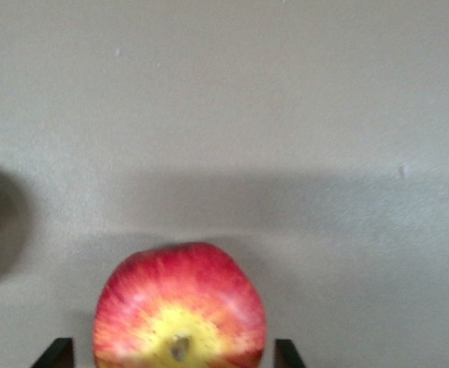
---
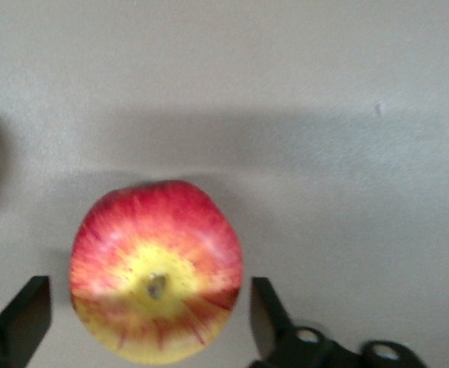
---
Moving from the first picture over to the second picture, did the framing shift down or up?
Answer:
down
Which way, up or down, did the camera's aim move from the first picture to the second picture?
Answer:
down
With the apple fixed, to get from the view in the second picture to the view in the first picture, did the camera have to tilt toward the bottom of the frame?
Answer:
no
